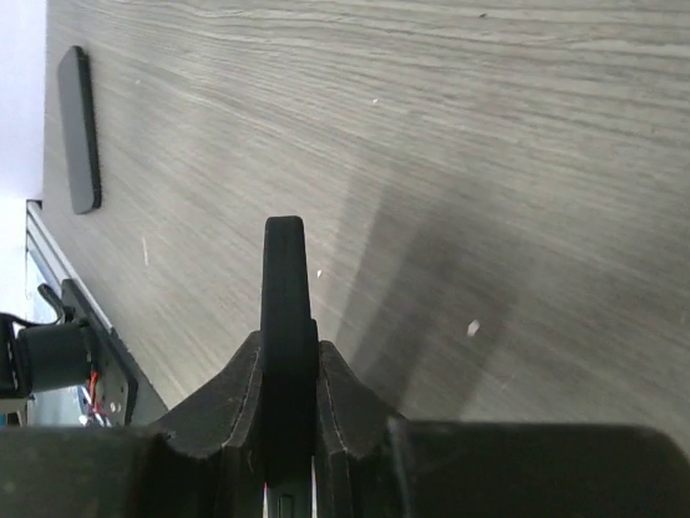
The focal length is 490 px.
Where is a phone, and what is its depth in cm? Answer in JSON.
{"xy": [75, 66], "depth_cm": 43.6}
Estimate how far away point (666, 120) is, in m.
0.12
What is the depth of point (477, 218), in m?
0.16
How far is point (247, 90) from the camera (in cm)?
25.5
